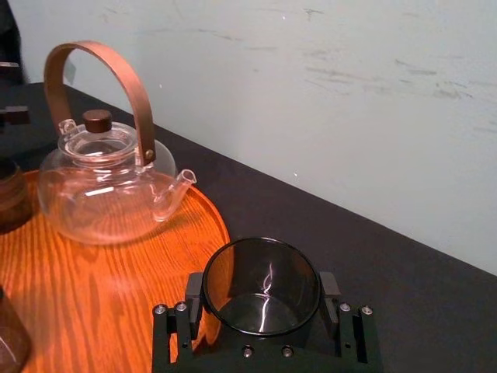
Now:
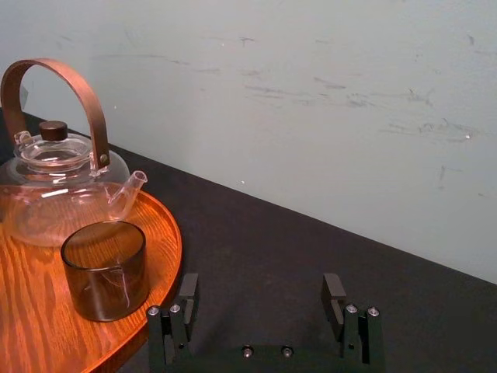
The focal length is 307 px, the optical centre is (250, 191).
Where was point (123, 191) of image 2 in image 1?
[169, 189]
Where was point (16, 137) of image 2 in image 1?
[61, 125]
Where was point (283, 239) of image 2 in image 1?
[342, 248]
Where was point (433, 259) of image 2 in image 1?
out of view
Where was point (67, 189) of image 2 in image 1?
[112, 188]
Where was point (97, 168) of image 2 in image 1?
[142, 164]
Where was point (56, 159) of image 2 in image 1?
[100, 154]
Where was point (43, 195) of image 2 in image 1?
[87, 193]
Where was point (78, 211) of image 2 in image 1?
[123, 208]
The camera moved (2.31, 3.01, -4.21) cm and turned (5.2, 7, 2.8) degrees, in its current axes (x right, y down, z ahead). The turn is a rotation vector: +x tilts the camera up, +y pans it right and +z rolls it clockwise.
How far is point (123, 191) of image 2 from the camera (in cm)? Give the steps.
Match in image 1: (169, 189)
Lens distortion: small
Without the rotation = (169, 189) rotated by (-5.2, -7, -2.8) degrees = (128, 223)
Shift in y = 223 - 191 = 32 px
Pixels from centre = 223 - 191 = 32 px
Depth = (focal length * move down - pixels from centre * move ahead) / shift = (307 * 3.01 - 32 * (-4.21)) / 32 = (924.07 - (-134.72)) / 32 = 1058.79 / 32 = 33.1 cm
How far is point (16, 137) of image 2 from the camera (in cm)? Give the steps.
Match in image 1: (61, 125)
Lens distortion: small
Without the rotation = (61, 125) rotated by (-5.2, -7, -2.8) degrees = (6, 160)
Shift in y = 160 - 137 = 23 px
Pixels from centre = 160 - 191 = -31 px
Depth = (focal length * move down - pixels from centre * move ahead) / shift = (307 * 3.01 - (-31) * (-4.21)) / 23 = (924.07 - 130.51) / 23 = 793.56 / 23 = 34.5 cm
